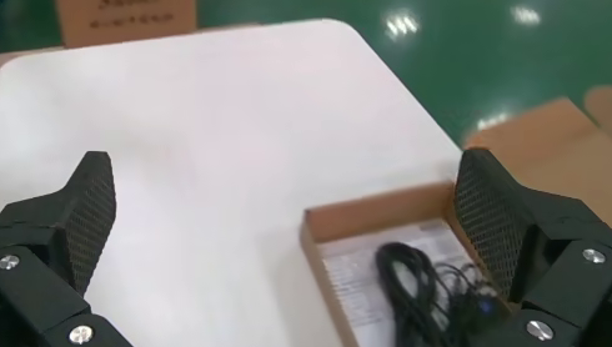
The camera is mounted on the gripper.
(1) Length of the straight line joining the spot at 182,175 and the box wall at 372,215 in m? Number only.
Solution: 0.240
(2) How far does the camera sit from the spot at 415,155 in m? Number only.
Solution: 0.709
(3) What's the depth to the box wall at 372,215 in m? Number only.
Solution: 0.595
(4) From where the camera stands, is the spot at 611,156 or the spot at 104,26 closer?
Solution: spot at 611,156
